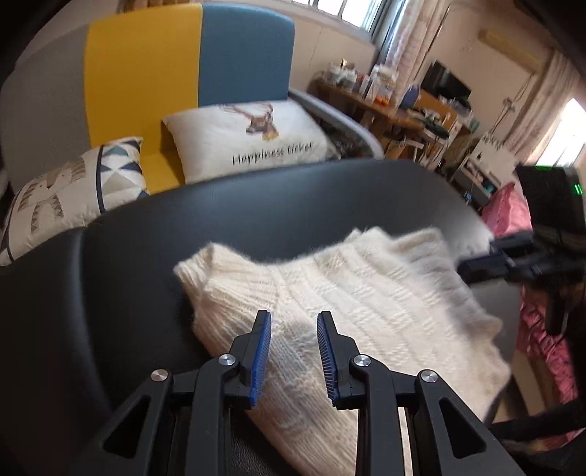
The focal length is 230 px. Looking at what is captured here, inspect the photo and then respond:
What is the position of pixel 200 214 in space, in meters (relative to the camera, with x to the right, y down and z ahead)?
(-0.110, -0.051, 0.253)

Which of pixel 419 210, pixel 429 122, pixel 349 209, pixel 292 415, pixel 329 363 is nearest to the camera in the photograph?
pixel 329 363

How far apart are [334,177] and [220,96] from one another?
546mm

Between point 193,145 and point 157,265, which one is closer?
point 157,265

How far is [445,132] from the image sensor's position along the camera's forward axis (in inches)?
49.43

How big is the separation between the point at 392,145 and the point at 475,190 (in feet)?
5.26

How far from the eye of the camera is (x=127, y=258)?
197 mm

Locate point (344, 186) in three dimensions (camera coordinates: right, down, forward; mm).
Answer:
(89, -117, 360)

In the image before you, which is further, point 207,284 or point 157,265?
point 157,265

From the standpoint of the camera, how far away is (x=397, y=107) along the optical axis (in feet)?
3.71

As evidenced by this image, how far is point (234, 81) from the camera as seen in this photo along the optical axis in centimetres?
57.1

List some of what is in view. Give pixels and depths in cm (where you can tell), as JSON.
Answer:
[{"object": "folded cream knit sweater", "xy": [370, 315]}, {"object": "deer cushion", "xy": [249, 139], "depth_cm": 55.0}, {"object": "cluttered desk", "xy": [390, 110], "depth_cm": 93.4}, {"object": "triangle-print cushion", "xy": [73, 183]}, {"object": "black leather table", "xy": [110, 293], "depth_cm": 17.1}]

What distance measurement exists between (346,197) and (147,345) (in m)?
0.33

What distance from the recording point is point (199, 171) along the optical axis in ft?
1.64

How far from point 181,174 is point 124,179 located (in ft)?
0.60

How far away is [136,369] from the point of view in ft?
0.47

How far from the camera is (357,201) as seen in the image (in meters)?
0.34

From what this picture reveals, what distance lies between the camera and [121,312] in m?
0.17
